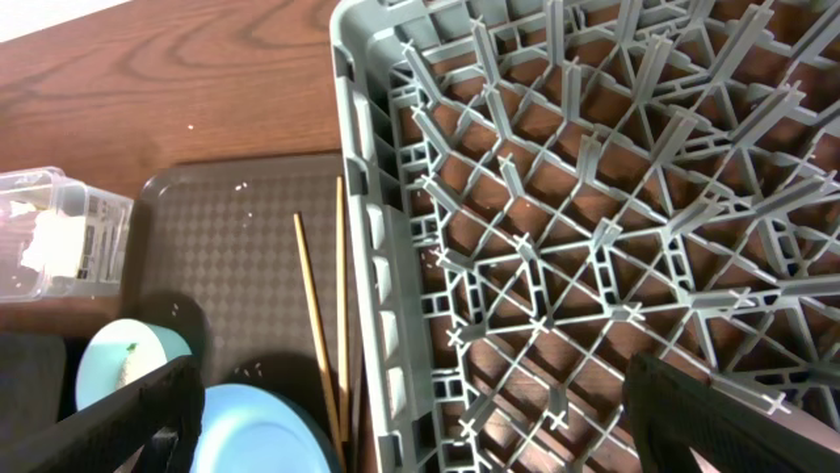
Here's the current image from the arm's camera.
Are the gripper fingertips closer than 560 millimetres to the chopsticks near (319, 335)? (Y/N)
Y.
